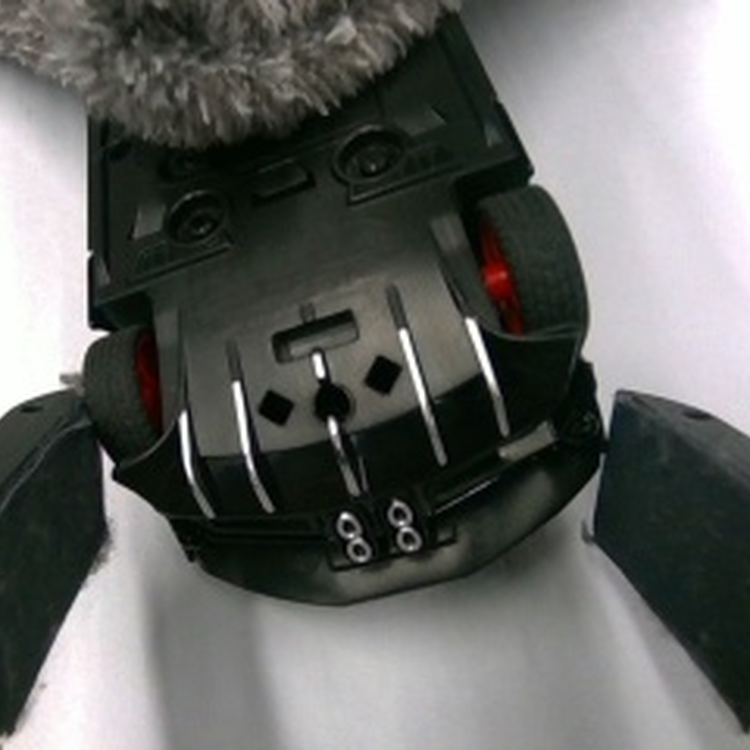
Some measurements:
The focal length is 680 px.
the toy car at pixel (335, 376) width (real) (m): 0.059
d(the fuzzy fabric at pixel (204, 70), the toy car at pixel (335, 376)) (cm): 4.4
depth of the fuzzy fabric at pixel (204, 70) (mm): 86
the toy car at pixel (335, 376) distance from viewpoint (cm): 7.4
